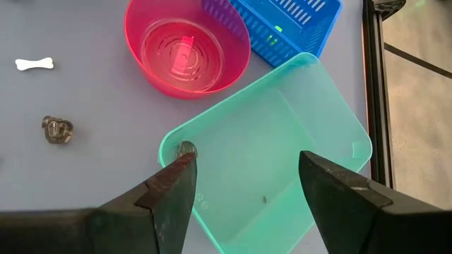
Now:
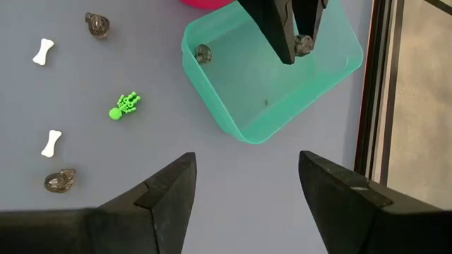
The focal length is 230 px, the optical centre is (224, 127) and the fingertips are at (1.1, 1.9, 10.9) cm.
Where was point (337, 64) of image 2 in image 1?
[342, 151]
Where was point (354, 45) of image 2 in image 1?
[358, 129]
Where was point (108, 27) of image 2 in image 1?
[70, 132]
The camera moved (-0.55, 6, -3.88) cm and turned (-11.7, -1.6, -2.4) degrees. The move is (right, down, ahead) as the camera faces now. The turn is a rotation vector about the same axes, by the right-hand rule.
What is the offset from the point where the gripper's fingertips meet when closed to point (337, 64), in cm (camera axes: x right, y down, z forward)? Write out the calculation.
In image 1: (342, 151)
Lens distortion: small
With the camera's turn undone = (342, 151) rotated by (11.7, 1.6, 2.4) degrees = (350, 109)
Shift in y = 109 - 64 = 45 px
Pixels from centre = 109 - 127 = -18 px
Depth = (focal length * move down - pixels from centre * move ahead) / shift = (230 * 6 - (-18) * (-3.88)) / 45 = (1380 - 69.84) / 45 = 1310.16 / 45 = 29.1 cm
Right of the camera ≈ 14.5 cm
Down from the camera ≈ -8.0 cm
From the fingertips = (right, down, depth) - fingertips = (14.5, -8.0, 29.1) - (1.1, 1.9, 10.9) = (13.4, -9.9, 18.2) cm
Between the fingers? no
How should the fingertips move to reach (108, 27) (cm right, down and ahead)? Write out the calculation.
In image 1: (70, 132)
Lens distortion: small
With the camera's turn undone = (70, 132) rotated by (11.7, 1.6, 2.4) degrees = (77, 79)
Shift in y = 79 - 27 = 52 px
Pixels from centre = 79 - 127 = -48 px
Depth = (focal length * move down - pixels from centre * move ahead) / shift = (230 * 6 - (-48) * (-3.88)) / 52 = (1380 - 186.24) / 52 = 1193.76 / 52 = 23.0 cm
Right of the camera ≈ -11.8 cm
Down from the camera ≈ -10.1 cm
From the fingertips = (right, down, depth) - fingertips = (-11.8, -10.1, 23.0) - (1.1, 1.9, 10.9) = (-12.9, -12.0, 12.1) cm
Between the fingers? no
